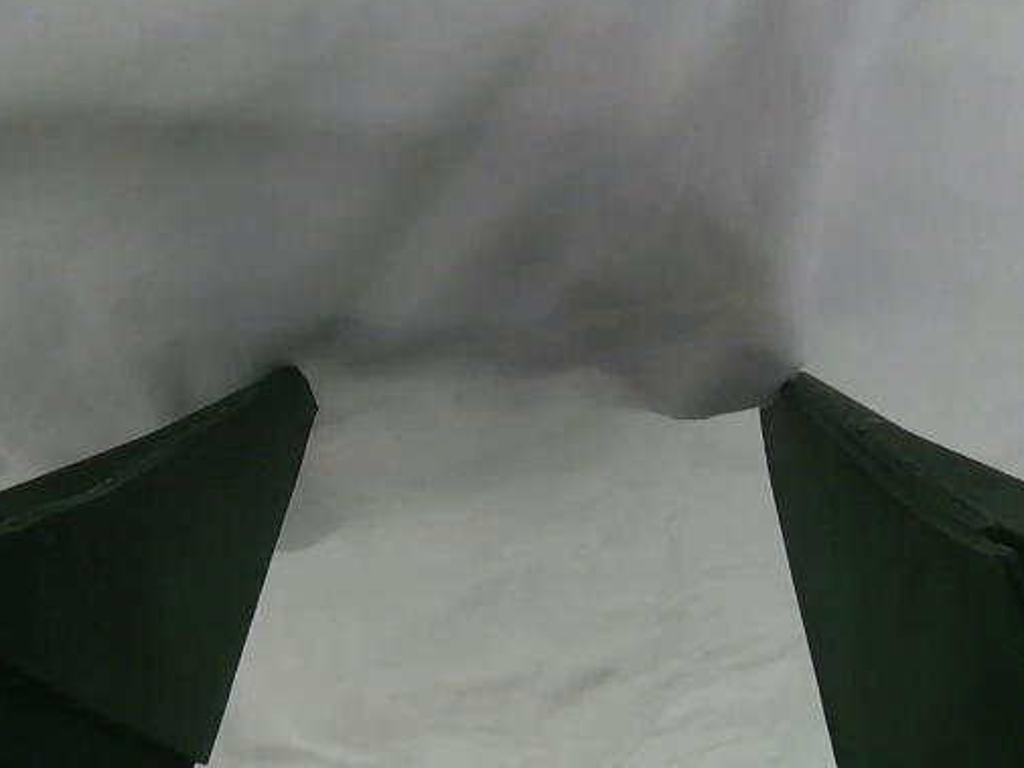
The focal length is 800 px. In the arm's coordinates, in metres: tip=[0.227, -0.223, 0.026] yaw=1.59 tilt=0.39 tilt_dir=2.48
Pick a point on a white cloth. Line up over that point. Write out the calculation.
White cloth: pixel (524, 100)
Where the gripper would land: (523, 356)
Offset right in the picture ≈ 0.002 m
Offset up in the picture ≈ 0.053 m
Picture right, in the arm's axes = (cos(yaw), sin(yaw)) = (cos(1.59), sin(1.59)) = (-0.019, 1.000)
Picture up, in the arm's axes = (-sin(yaw), cos(yaw)) = (-1.000, -0.019)
Move = offset right × picture right + offset up × picture up = 0.002 × (-0.019, 1.000) + 0.053 × (-1.000, -0.019) = (-0.053, 0.001) m
New position = tip + move = (0.227, -0.223) + (-0.053, 0.001) = (0.174, -0.222) m
Distance to move = √((-0.053)² + 0.001²) = 0.053 m
Lined up before moving (within 0.02 m)? 0.053 ≥ 0.02, so no
